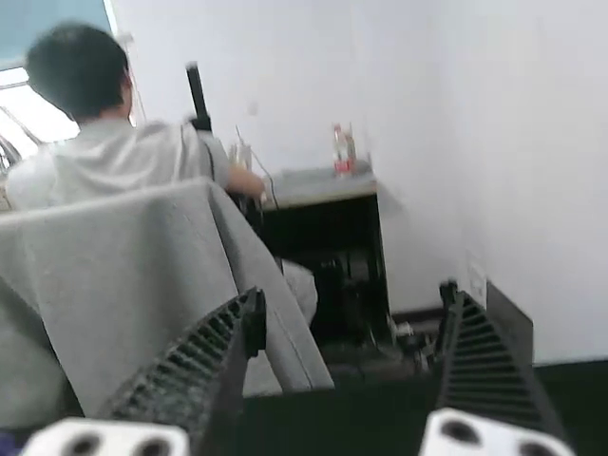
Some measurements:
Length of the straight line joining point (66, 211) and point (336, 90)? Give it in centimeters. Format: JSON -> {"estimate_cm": 126.8}
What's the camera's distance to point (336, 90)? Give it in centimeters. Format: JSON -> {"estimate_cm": 162.5}
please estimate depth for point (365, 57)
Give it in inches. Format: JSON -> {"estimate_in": 57.4}
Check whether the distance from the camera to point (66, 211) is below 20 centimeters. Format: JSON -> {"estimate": false}
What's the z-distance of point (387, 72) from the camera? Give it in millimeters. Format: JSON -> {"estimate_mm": 1463}
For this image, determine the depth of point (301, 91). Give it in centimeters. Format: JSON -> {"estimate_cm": 163.5}
